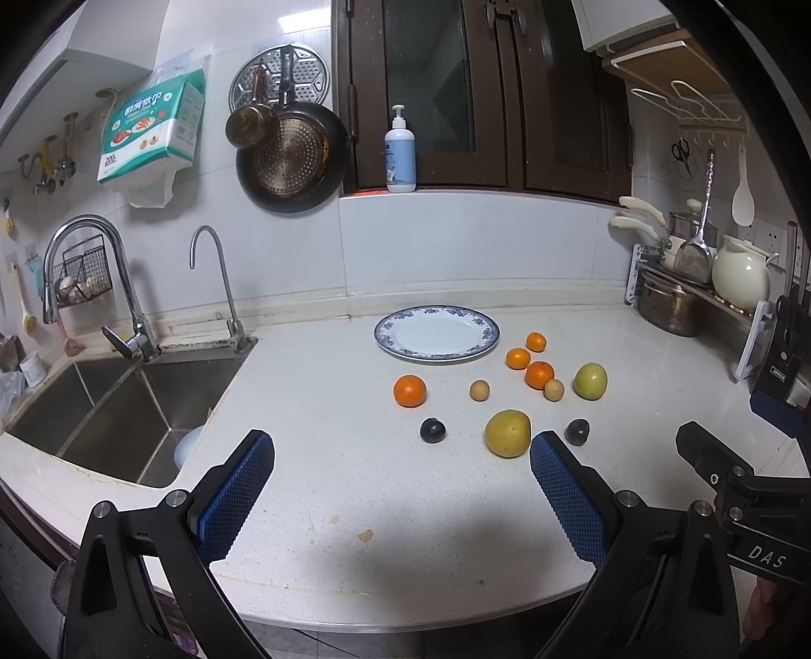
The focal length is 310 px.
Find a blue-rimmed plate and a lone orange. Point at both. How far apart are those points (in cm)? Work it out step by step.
Blue-rimmed plate: pixel (477, 350), depth: about 47.6 cm
Lone orange: pixel (409, 391), depth: about 37.0 cm
Gap across the image: about 11.7 cm
Depth gap = 47.6 - 37.0 = 10.6 cm
Total distance = sqrt(gap across the image^2 + depth gap^2) = sqrt(11.7^2 + 10.6^2) = 15.8 cm
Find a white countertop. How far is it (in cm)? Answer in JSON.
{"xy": [330, 456], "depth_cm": 31.2}
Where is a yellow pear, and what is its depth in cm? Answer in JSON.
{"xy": [507, 434], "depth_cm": 28.1}
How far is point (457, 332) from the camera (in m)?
0.553
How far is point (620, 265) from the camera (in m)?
0.645
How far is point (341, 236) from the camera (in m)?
0.584
